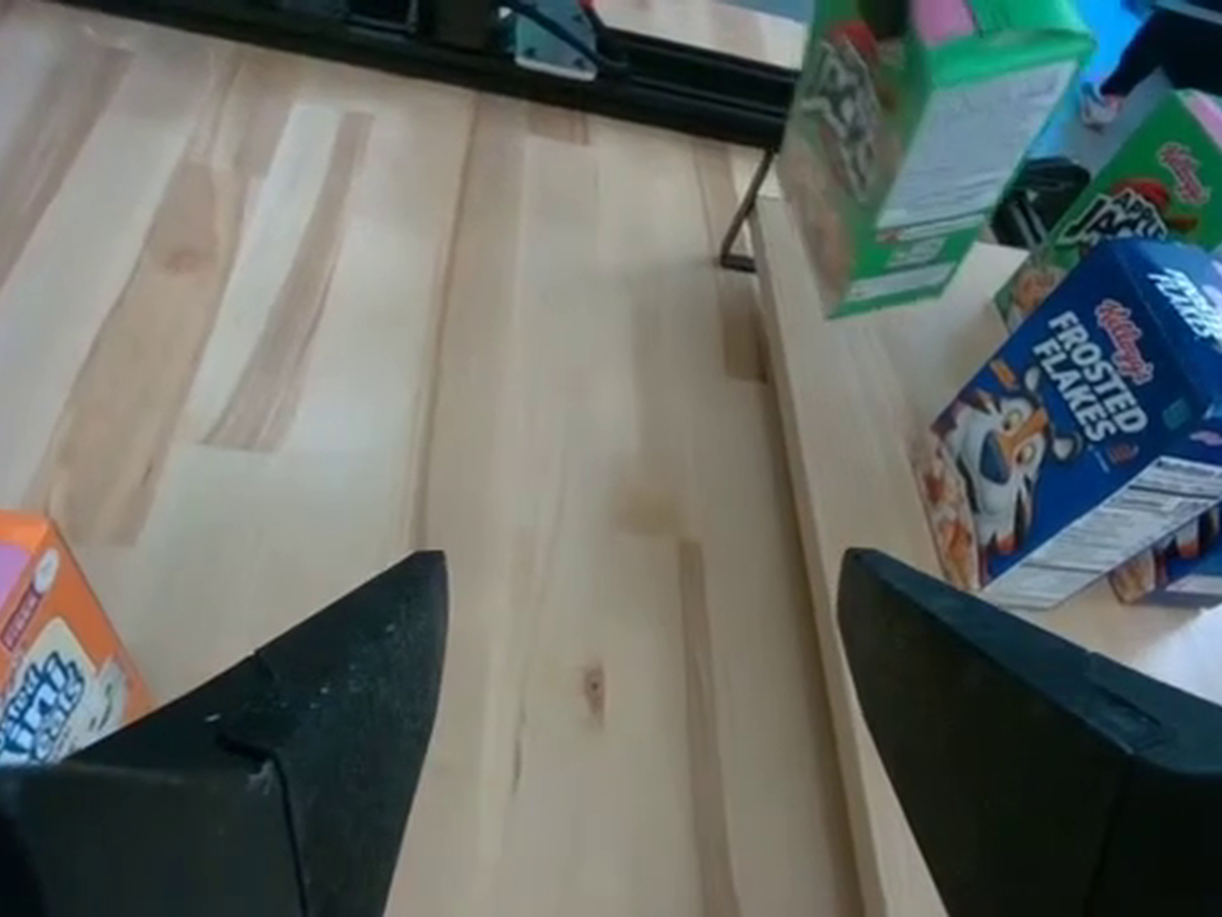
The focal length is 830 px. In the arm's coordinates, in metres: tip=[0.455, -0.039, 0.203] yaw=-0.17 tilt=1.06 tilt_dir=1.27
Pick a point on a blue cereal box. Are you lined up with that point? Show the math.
Blue cereal box: at (1136, 406)
Where the gripper would land if it went straight down: (484, 900)
Offset right in the picture ≈ 0.165 m
Offset up in the picture ≈ 0.108 m
Picture right, in the arm's axes = (cos(yaw), sin(yaw)) = (cos(-0.17), sin(-0.17)) = (0.986, -0.169)
Picture up, in the arm's axes = (-sin(yaw), cos(yaw)) = (0.169, 0.986)
Move = offset right · picture right + offset up · picture up = 0.165 · (0.986, -0.169) + 0.108 · (0.169, 0.986) = (0.181, 0.079) m
Target = tip + move = (0.455, -0.039) + (0.181, 0.079) = (0.636, 0.040) m
Length of the move = √(0.181² + 0.079²) = 0.197 m
Lined up (within 0.02 m)? 0.197 ≥ 0.02, so no
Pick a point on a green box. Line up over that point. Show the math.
Green box: at (1205, 182)
Where the gripper would land if it went straight down: (484, 900)
Offset right in the picture ≈ 0.241 m
Offset up in the picture ≈ 0.226 m
Picture right, in the arm's axes = (cos(yaw), sin(yaw)) = (cos(-0.17), sin(-0.17)) = (0.986, -0.169)
Picture up, in the arm's axes = (-sin(yaw), cos(yaw)) = (0.169, 0.986)
Move = offset right · picture right + offset up · picture up = 0.241 · (0.986, -0.169) + 0.226 · (0.169, 0.986) = (0.276, 0.182) m
Target = tip + move = (0.455, -0.039) + (0.276, 0.182) = (0.731, 0.143) m
Length of the move = √(0.276² + 0.182²) = 0.331 m
Lined up before moving (within 0.02 m)? 0.331 ≥ 0.02, so no
